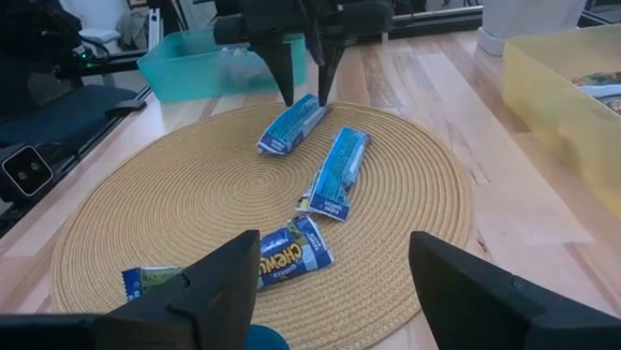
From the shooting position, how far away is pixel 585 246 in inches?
9.01

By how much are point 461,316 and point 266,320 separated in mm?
152

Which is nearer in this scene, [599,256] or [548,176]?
[599,256]

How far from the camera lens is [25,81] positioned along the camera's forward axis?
2.429ft

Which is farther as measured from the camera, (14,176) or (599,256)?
(14,176)

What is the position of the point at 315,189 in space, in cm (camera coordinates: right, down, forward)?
(0.4, 1.2, 28.2)

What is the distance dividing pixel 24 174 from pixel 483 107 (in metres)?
0.515

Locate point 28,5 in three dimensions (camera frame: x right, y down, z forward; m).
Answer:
(-0.548, -0.328, 0.669)

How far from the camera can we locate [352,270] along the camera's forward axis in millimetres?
229

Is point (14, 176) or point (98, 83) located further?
point (98, 83)

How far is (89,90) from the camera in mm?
754

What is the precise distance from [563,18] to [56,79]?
0.971 meters

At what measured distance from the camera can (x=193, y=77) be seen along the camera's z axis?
53.5cm

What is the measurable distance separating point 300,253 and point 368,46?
529mm

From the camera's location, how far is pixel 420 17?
0.702 m

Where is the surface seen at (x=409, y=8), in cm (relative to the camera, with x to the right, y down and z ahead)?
(18.4, -31.1, 66.0)

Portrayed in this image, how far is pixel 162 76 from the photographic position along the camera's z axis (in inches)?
20.91

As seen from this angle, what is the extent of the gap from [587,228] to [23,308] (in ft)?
1.347

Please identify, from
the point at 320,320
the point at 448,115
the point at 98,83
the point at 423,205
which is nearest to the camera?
the point at 320,320

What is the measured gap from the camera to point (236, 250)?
0.088m

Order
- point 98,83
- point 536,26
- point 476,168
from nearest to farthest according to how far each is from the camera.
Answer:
1. point 476,168
2. point 536,26
3. point 98,83

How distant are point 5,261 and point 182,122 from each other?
0.856ft

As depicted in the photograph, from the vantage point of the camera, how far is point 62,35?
72.8 cm
